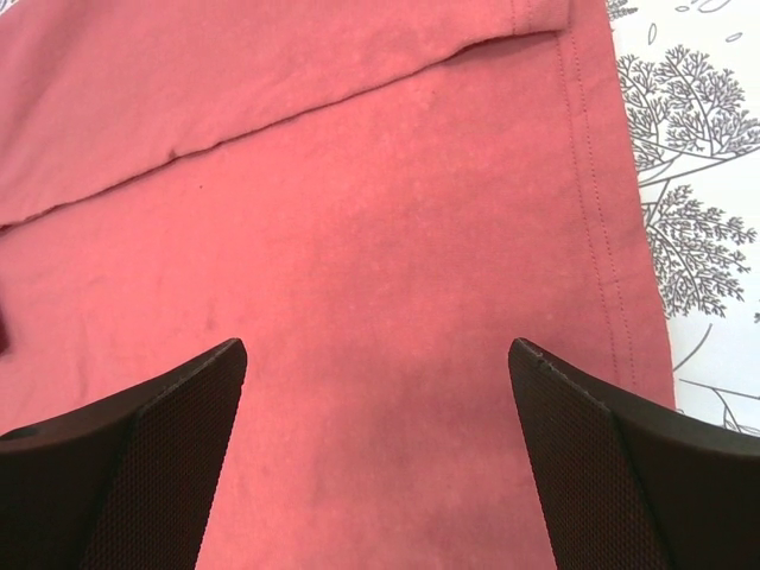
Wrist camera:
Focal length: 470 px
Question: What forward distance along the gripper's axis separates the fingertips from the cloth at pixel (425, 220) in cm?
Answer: 7.2 centimeters

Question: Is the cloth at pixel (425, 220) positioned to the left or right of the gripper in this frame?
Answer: Right

